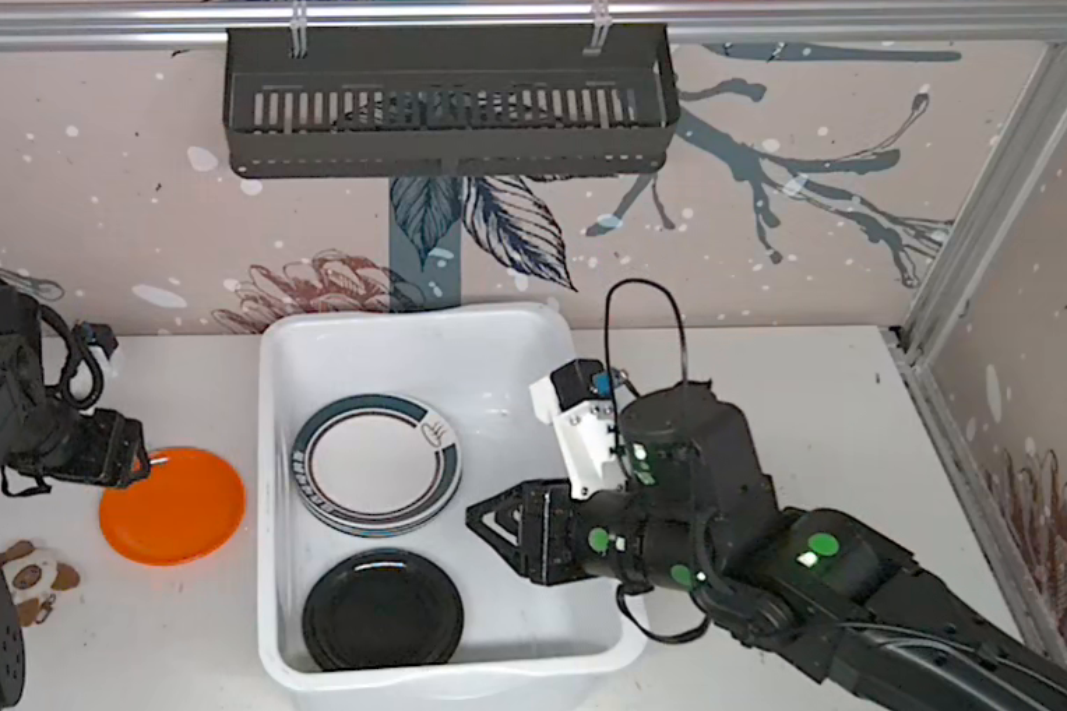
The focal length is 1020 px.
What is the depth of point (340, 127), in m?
1.06
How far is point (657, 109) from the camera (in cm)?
94.1
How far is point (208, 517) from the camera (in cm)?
105.6
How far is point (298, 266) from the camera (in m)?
1.20
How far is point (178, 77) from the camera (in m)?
1.02
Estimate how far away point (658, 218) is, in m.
1.16
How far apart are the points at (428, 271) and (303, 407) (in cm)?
23.6
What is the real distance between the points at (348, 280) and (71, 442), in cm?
44.8
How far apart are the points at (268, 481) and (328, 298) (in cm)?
37.5
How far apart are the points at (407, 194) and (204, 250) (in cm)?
24.7
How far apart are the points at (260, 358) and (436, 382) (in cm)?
19.0
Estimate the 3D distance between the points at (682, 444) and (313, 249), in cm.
70.6
